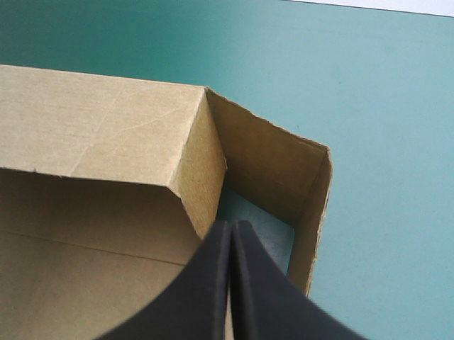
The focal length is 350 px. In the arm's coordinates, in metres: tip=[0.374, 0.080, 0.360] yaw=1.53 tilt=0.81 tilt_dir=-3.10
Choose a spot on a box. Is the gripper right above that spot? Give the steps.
Box: at (103, 246)
Where the gripper would land: (245, 296)
Offset right in the picture ≈ -0.158 m
Offset up in the picture ≈ 0.049 m
Picture right, in the arm's axes = (cos(yaw), sin(yaw)) = (cos(1.53), sin(1.53)) = (0.041, 0.999)
Picture up, in the arm's axes = (-sin(yaw), cos(yaw)) = (-0.999, 0.041)
Move = offset right · picture right + offset up · picture up = -0.158 · (0.041, 0.999) + 0.049 · (-0.999, 0.041) = (-0.055, -0.156) m
Goal = tip + move = (0.374, 0.080) + (-0.055, -0.156) = (0.319, -0.076) m
Length of the move = √((-0.055)² + (-0.156)²) = 0.165 m
Lined up (within 0.02 m)? 0.165 ≥ 0.02, so no
